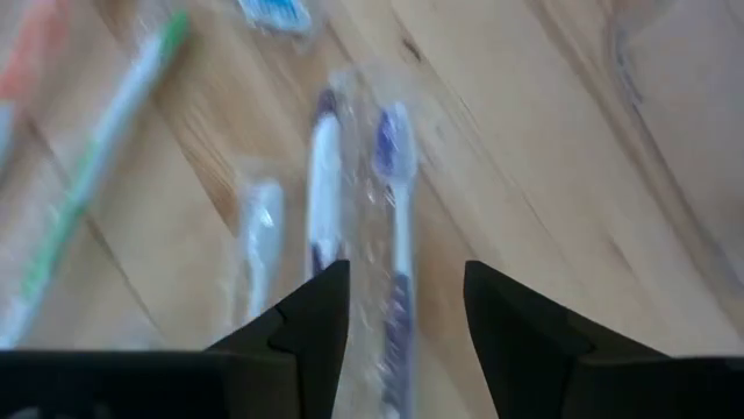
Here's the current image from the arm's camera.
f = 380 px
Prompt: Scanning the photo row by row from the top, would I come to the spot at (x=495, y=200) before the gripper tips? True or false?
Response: True

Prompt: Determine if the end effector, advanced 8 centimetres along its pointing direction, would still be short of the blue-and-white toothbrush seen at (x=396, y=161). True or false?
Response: False

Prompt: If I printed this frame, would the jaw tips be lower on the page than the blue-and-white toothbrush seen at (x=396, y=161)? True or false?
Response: True

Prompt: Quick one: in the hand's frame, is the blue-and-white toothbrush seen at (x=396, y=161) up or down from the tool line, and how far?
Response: Up by 2.1 centimetres

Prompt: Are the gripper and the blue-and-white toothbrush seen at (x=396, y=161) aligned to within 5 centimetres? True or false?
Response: True

